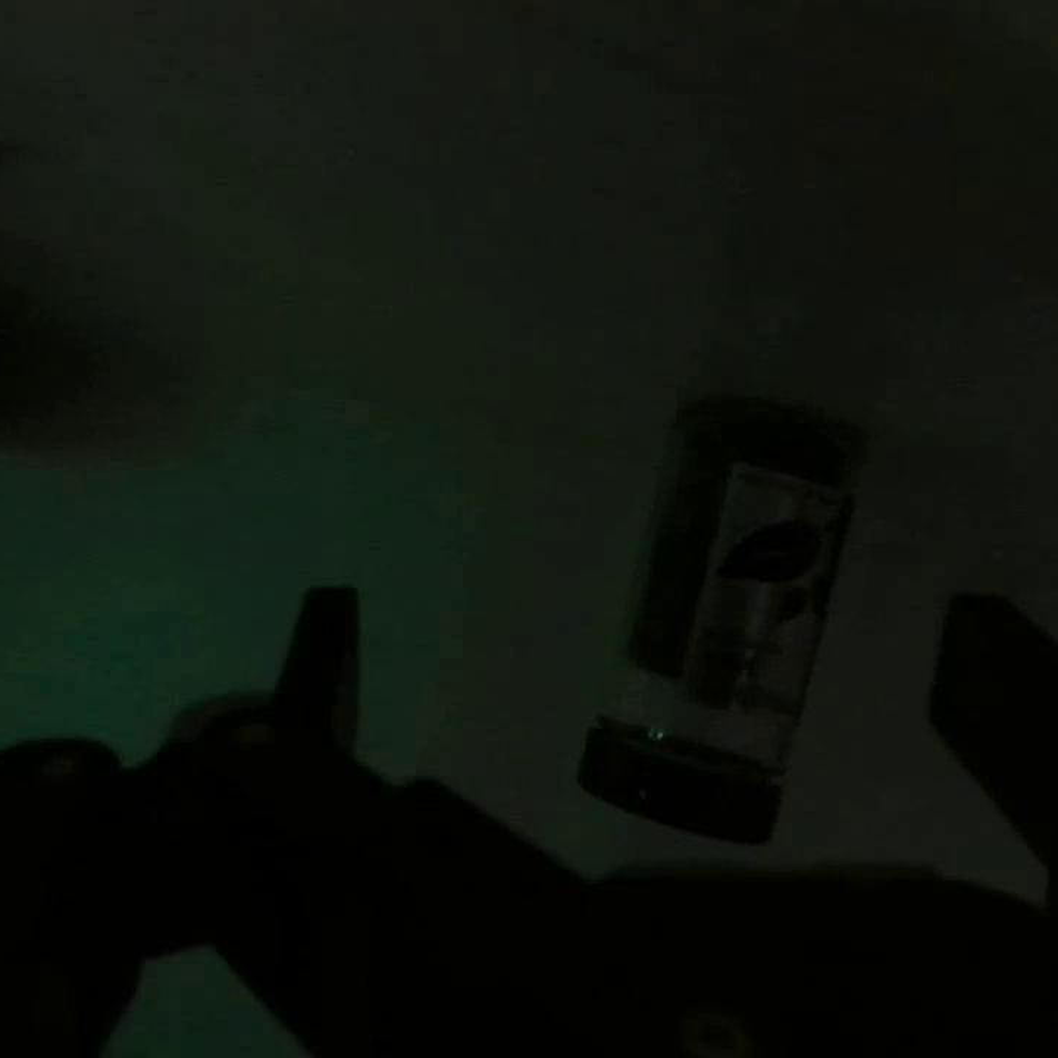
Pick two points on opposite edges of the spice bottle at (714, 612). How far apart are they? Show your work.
Real span: about 3.8 cm
Edges: (639, 594), (819, 638)
Apparent span = sqrt((819 - 639)^2 + (638 - 594)^2) = 185 px
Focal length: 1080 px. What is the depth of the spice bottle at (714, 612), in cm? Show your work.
Distance = focal length * real span / apparent span = 1080 * 3.8 / 185 = 22.2 cm
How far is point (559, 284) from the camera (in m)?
0.186
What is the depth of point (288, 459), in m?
0.381
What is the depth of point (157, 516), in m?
0.388
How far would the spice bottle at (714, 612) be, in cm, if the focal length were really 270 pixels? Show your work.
Distance = focal length * real span / apparent span = 270 * 3.8 / 185 = 5.5 cm
